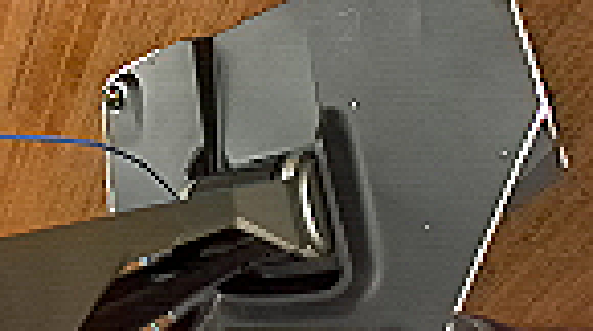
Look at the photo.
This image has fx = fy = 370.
How much farther away does the surface at (x=537, y=267) sit than the surface at (x=488, y=324)?
approx. 420 millimeters

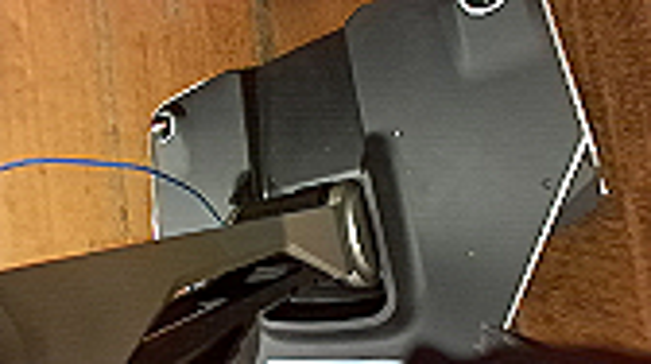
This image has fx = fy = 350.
How much farther away does the surface at (x=176, y=168) sit than the surface at (x=32, y=331)?
approx. 504 millimeters

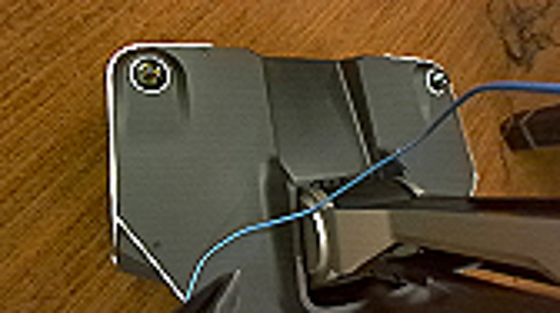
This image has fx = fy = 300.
How much farther away does the surface at (x=385, y=118) sit than the surface at (x=178, y=248)?
approx. 174 millimeters

